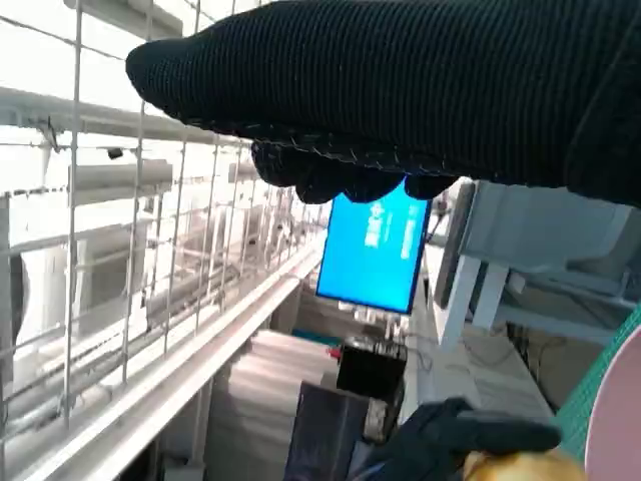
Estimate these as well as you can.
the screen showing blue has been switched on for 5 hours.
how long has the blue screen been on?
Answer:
it's been on for 5 hours.
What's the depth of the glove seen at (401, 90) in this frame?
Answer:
roughly 0.060 meters
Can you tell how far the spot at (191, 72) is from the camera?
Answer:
roughly 0.070 meters
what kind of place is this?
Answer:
an indoor workspace or lab
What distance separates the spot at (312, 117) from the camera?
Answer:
roughly 0.066 meters
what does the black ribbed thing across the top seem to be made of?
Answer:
knitted fabric
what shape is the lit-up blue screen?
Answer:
it's a rectangle.
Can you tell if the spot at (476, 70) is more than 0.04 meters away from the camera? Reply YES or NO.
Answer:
YES
